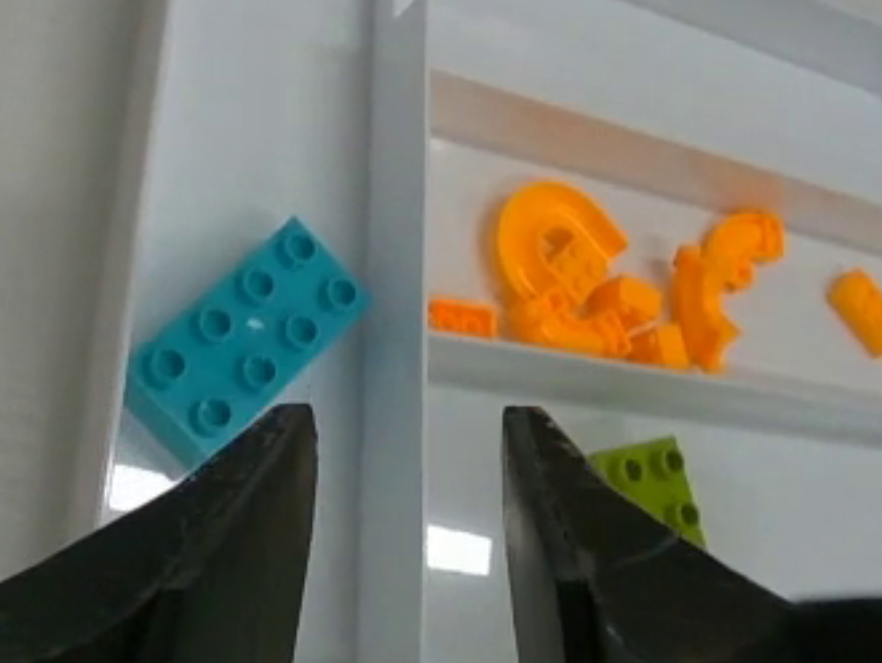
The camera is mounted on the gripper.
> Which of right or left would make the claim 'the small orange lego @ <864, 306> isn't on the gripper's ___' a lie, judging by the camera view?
right
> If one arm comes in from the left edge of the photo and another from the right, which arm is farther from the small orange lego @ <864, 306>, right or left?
left
